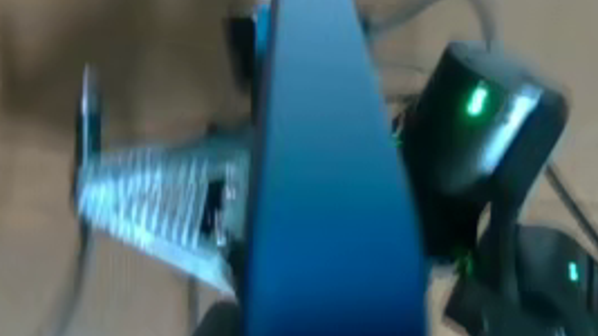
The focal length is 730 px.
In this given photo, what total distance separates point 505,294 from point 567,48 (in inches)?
27.29

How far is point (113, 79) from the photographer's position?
0.408 m

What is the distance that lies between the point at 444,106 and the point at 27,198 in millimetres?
206

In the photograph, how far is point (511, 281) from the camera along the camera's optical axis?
14.06 inches

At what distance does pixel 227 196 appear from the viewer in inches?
12.47

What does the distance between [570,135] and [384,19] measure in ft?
0.975

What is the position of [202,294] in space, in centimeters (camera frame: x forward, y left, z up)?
(51.6, 6.7, -8.6)

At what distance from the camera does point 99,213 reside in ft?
1.014

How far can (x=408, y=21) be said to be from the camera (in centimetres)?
100.9

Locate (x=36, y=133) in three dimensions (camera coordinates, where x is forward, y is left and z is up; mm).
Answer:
(355, 128, 17)

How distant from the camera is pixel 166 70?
45.6cm

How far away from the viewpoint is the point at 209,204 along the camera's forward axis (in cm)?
31.7

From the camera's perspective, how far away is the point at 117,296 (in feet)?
1.395

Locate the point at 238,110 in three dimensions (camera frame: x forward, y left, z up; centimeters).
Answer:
(55.2, 4.6, 4.4)

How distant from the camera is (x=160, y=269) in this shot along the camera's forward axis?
466 mm

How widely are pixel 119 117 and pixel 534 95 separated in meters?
0.226

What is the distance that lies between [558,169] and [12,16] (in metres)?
0.807

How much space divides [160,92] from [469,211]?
203mm
